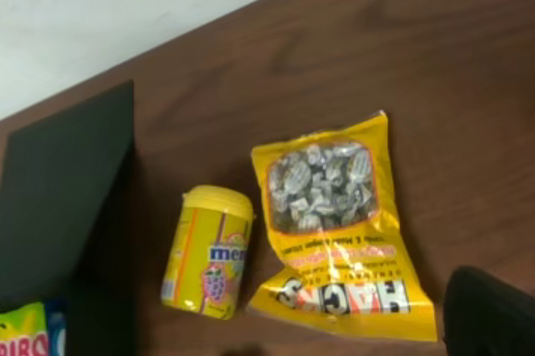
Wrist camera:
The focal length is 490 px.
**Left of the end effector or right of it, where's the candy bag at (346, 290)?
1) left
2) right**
2

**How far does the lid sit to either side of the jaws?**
right: 6 mm

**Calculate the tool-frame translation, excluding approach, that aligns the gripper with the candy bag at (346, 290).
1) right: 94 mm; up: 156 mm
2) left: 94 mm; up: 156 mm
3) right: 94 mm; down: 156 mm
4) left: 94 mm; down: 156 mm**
3

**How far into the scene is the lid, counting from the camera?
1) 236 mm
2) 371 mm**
2

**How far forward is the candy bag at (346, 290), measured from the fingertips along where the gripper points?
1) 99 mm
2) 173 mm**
2

